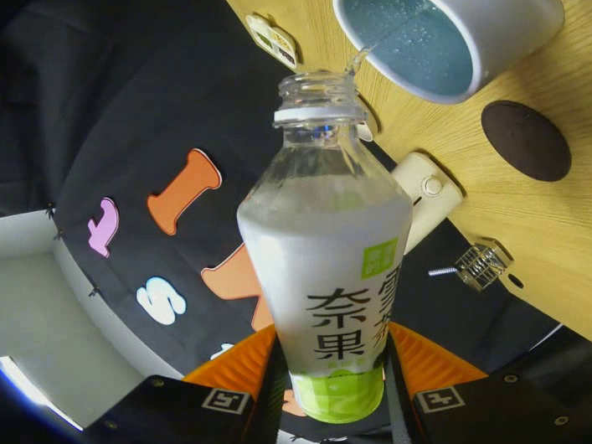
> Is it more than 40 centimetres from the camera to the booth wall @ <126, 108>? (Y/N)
Y
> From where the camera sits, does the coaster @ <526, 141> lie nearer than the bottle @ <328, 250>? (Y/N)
N
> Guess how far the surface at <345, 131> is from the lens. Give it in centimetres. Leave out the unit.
8.2
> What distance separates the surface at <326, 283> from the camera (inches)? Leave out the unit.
3.2
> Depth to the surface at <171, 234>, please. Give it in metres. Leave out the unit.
0.786
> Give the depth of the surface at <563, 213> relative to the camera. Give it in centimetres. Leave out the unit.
19.1
